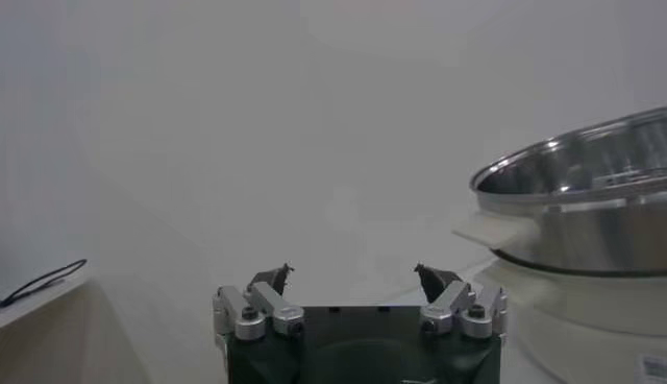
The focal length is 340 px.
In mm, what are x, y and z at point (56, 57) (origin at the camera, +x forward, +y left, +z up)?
(539, 442, 215)

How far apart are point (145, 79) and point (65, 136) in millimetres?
163

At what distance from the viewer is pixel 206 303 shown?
0.641 metres

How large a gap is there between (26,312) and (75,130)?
294 mm

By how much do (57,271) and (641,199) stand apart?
76.6cm

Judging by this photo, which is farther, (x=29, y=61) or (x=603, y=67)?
(x=603, y=67)

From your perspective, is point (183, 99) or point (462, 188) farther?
point (462, 188)

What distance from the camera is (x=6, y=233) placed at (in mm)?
579

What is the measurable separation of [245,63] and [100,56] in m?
0.229

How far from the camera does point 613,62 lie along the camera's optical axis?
2.036 feet

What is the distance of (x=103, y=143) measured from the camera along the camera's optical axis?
0.572 metres

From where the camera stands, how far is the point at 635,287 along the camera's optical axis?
252 millimetres

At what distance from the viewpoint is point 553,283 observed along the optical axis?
0.292 metres

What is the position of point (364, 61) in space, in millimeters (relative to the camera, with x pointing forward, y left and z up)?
(596, -51, 230)

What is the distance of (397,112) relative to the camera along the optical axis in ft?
2.021

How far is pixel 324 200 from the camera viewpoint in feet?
2.076

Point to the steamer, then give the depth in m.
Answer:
[584, 210], 0.258 m
